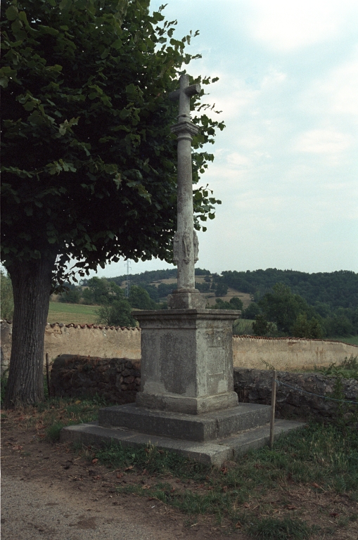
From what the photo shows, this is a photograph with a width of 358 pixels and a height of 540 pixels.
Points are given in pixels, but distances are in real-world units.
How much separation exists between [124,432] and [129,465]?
92 cm

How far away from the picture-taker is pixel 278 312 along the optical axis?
5081cm

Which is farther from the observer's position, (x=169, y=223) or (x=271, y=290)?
(x=271, y=290)

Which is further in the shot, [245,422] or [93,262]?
[93,262]

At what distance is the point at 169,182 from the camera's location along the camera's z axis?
8.58 m

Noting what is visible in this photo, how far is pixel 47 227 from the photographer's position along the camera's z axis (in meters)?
7.32

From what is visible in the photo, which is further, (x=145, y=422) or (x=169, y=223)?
(x=169, y=223)

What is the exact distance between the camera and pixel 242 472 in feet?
15.0

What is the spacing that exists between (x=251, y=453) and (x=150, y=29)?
7.41 m

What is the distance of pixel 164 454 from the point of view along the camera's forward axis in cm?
498

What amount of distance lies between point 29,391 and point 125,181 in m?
4.49

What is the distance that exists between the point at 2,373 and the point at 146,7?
391 inches

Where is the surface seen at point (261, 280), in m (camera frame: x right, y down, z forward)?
(12.81, 1.59, 70.25)

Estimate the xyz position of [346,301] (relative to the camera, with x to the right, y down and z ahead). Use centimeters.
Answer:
(2293, 429, 6181)

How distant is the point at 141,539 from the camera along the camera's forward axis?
3406 mm

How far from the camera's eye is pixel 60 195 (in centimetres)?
742

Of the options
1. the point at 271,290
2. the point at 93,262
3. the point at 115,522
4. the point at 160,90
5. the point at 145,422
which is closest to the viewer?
the point at 115,522

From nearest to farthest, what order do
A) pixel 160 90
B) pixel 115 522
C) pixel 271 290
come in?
pixel 115 522 → pixel 160 90 → pixel 271 290

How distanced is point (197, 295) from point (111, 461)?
2.36m

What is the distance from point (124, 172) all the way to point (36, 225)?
179cm

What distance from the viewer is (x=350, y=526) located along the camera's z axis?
357 cm

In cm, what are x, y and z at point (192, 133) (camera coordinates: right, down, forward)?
(20, -202, 670)

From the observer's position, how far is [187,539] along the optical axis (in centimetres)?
342
